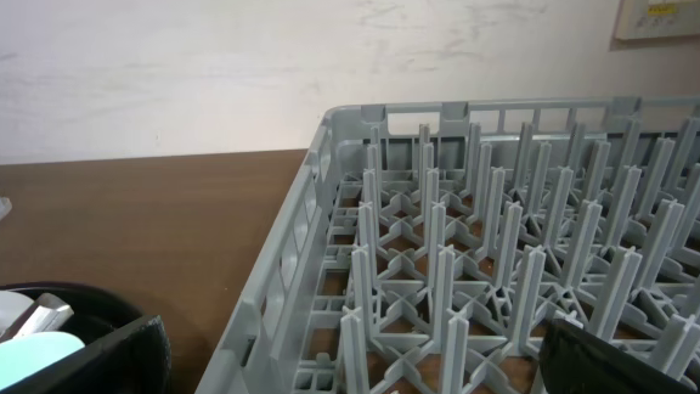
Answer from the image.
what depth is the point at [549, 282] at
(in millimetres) I'd say 317 mm.
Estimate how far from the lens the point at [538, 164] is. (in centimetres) The depth is 41.8 cm.
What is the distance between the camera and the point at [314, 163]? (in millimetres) I'd say 361 mm.
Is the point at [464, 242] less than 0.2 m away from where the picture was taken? No
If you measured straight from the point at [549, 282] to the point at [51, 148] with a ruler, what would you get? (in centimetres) Estimated: 75.0 cm.
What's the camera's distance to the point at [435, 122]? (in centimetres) Approximately 49.2 cm.
